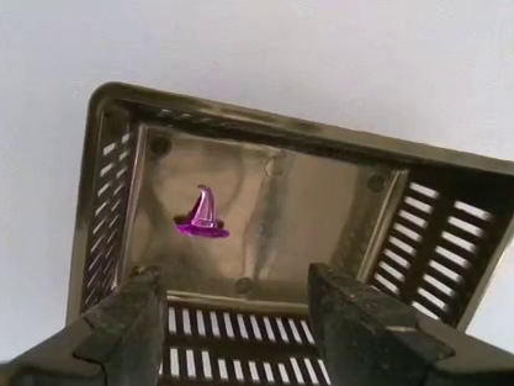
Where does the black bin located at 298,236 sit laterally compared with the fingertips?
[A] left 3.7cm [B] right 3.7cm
B
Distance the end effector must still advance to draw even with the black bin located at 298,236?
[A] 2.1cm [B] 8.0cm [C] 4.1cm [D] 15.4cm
B
